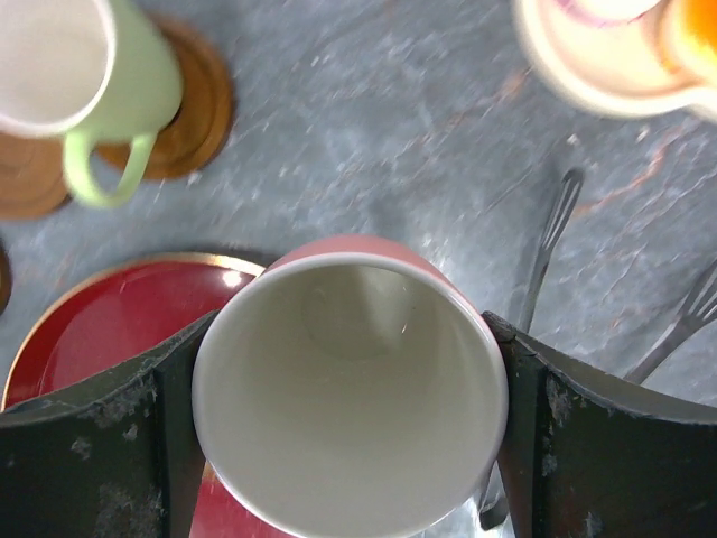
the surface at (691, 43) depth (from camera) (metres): 0.257
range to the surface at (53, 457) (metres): 0.062
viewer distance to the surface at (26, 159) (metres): 0.308
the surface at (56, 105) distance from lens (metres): 0.229
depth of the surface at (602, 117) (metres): 0.298
